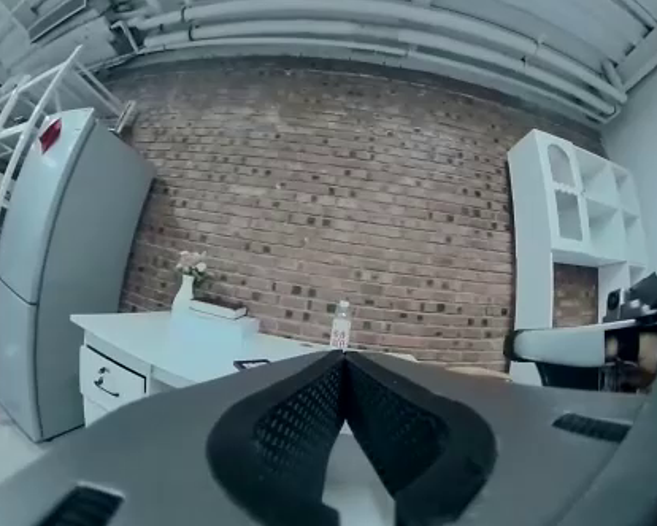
The camera is separated from the surface at (487, 261) by 1.14 metres.
The camera is separated from the surface at (338, 104) by 1.28 metres.
The camera is separated from the surface at (418, 131) by 1.24 metres.
